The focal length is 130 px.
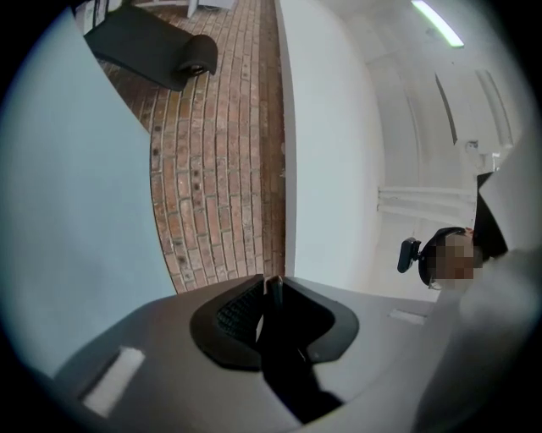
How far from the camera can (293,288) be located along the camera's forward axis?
3.25 inches

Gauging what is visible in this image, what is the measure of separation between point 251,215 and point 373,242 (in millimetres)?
1726

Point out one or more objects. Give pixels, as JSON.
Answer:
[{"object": "calculator", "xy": [279, 363]}]

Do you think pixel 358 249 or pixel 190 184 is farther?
pixel 358 249

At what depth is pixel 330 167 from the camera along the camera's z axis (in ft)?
2.462

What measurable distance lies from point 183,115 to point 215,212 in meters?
0.496

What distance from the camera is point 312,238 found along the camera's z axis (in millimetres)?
763

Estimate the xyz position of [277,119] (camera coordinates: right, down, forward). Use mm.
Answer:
(42, -575, 666)

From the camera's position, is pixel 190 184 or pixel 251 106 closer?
pixel 190 184

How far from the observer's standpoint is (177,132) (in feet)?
1.442

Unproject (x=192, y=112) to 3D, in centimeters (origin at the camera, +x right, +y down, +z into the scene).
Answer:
(-36.4, -48.0, 44.9)

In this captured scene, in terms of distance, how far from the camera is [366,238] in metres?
1.257

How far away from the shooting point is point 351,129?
0.834 metres

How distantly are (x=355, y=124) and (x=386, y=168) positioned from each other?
97.0 cm

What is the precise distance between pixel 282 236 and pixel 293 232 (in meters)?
0.126

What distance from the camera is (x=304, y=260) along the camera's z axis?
763 millimetres

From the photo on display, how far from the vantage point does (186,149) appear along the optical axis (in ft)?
1.567

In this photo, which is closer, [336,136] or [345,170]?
[336,136]
